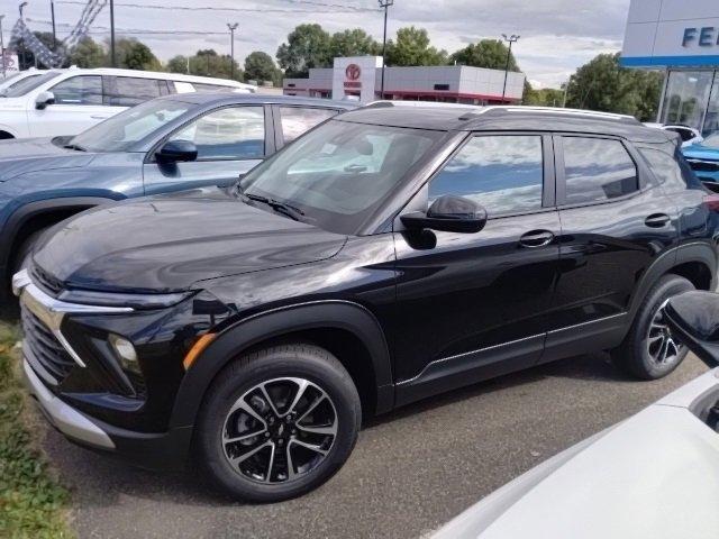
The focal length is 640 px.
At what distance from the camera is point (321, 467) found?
9.57ft

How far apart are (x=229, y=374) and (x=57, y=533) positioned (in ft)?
3.03

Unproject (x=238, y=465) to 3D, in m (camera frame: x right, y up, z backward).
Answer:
(-0.53, -0.85, -2.77)

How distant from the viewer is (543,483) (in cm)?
158

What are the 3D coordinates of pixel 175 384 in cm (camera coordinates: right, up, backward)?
(-72, -45, -248)

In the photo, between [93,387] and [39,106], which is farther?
[39,106]

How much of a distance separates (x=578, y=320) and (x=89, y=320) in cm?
269

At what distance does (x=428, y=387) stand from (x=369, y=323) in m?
0.58

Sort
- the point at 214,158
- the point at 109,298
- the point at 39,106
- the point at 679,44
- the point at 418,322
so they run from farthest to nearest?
the point at 679,44, the point at 39,106, the point at 214,158, the point at 418,322, the point at 109,298

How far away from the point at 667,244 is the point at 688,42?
2283cm

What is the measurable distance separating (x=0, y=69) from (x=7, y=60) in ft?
28.1

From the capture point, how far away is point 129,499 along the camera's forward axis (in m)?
2.84

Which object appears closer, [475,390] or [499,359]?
[499,359]

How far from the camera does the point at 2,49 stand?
47.1m

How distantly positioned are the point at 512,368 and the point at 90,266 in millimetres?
2255

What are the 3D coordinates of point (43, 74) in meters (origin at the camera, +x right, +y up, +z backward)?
(-5.44, 3.35, -10.92)

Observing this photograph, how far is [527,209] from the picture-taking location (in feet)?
11.5

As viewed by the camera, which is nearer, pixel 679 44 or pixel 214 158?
pixel 214 158

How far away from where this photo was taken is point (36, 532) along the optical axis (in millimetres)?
2516

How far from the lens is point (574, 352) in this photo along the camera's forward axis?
3873mm

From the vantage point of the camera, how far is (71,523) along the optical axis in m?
2.65

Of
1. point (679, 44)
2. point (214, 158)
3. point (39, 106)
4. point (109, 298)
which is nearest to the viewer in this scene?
point (109, 298)

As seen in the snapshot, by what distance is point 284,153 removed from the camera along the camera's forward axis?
404cm
